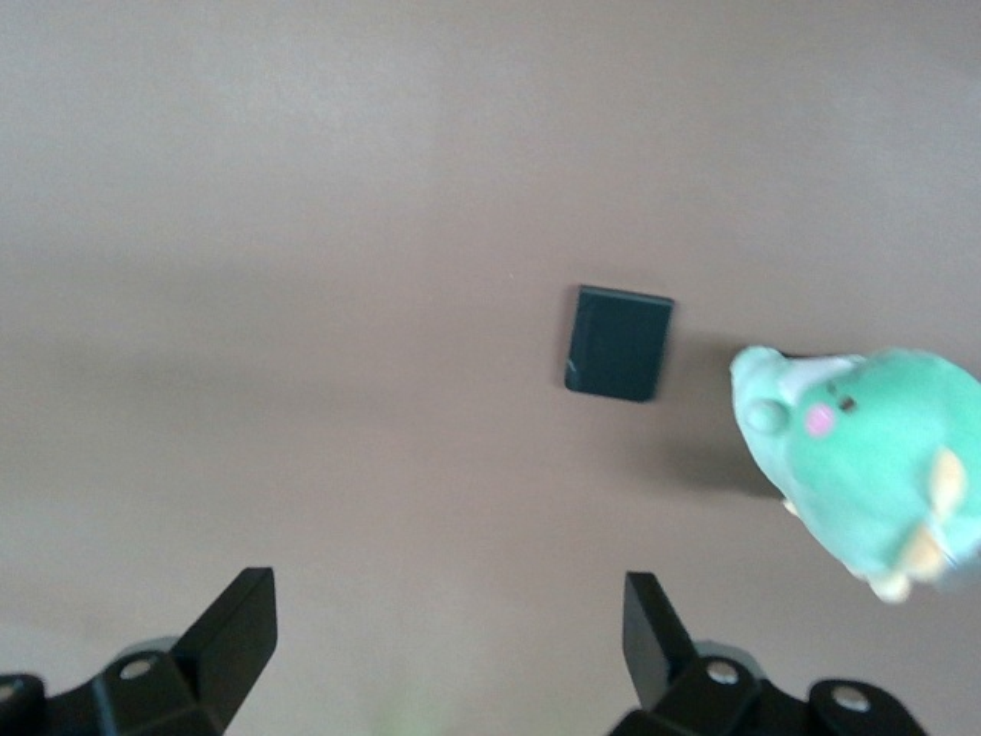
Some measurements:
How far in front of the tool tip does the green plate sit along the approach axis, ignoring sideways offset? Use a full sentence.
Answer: I can't spot any green plate.
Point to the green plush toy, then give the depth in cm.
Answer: 860,462, 29.6 centimetres
